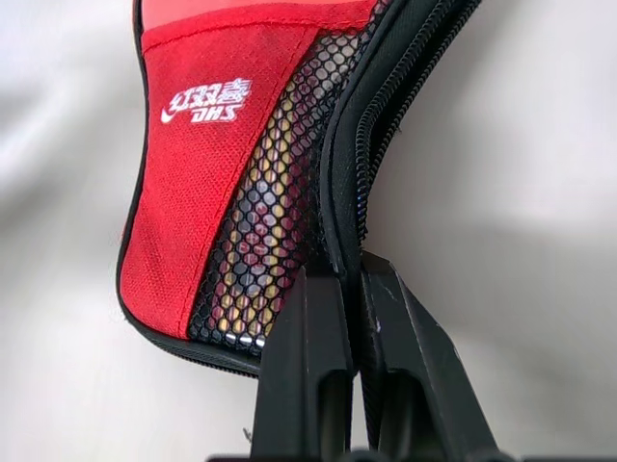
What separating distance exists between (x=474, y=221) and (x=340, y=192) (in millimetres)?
54

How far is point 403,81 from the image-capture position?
0.110m

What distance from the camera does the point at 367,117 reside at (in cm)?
10.1

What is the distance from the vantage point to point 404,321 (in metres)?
0.069

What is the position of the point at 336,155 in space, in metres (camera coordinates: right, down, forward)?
(0.008, -0.019, 0.097)

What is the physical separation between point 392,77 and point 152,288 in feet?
0.312

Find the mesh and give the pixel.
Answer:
(281, 221)

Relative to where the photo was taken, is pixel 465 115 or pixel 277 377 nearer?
pixel 277 377

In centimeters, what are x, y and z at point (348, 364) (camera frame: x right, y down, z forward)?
(0.7, 2.2, 6.3)

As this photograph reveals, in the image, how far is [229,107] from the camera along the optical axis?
117 mm

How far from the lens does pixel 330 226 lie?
92mm

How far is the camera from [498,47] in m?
0.131

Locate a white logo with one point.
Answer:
(207, 101)

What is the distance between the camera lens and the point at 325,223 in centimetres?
9.3

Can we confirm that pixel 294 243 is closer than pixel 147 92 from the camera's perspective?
Yes

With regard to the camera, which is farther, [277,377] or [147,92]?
[147,92]

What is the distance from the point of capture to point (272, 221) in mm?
103

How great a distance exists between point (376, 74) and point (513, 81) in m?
0.058

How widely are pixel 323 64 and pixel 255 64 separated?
0.072 feet
